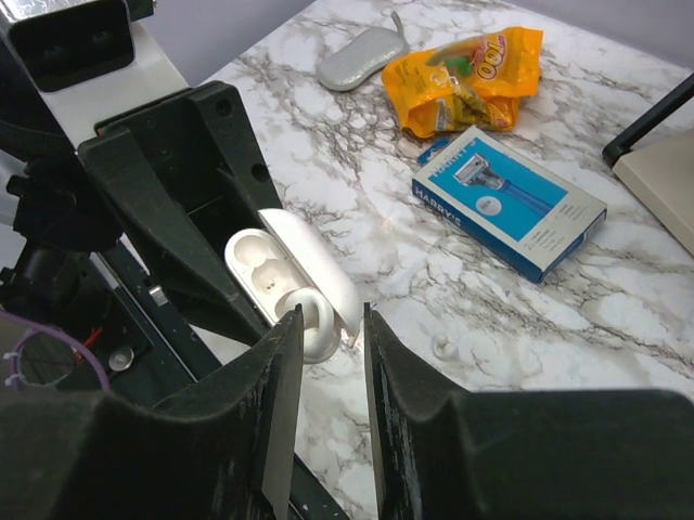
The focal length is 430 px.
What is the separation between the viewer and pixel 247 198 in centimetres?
19.7

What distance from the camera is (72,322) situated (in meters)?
0.485

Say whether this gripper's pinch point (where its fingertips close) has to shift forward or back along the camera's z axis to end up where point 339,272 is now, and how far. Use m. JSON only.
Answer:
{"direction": "forward", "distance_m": 0.023}

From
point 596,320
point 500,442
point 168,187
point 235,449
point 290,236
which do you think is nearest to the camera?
point 500,442

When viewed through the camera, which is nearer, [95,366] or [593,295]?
[593,295]

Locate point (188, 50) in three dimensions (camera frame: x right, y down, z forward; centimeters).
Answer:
(-27.4, -35.9, 71.4)

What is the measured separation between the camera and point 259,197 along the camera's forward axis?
200 mm

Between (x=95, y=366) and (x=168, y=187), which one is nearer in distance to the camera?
(x=168, y=187)

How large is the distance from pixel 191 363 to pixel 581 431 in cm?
50.6

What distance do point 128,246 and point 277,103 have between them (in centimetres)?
31.2

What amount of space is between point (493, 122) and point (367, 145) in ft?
0.563

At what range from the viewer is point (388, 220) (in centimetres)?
53.5

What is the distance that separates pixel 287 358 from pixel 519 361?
0.377 m

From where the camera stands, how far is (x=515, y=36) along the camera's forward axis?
56.4 centimetres

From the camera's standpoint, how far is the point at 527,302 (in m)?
0.456

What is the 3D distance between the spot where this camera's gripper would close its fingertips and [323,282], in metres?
0.023

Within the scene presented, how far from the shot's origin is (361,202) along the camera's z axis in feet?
1.821

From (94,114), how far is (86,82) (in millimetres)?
13

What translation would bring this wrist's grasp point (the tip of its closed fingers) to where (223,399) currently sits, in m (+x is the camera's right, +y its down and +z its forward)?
(-0.016, 0.005, -0.074)

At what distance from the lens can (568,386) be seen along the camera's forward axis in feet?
1.348

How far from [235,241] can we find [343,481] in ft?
1.022

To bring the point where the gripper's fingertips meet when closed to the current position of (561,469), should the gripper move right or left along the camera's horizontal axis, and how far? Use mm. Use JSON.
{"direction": "right", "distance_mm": 21}

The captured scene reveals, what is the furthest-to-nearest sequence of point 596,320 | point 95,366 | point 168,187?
point 95,366 → point 596,320 → point 168,187

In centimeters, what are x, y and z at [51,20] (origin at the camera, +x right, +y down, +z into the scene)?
(-10.6, -8.6, 15.0)

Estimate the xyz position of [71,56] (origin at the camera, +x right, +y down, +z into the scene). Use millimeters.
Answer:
(-111, -82, 168)

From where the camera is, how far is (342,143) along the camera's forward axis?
0.609 metres

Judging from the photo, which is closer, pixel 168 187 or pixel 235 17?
pixel 168 187
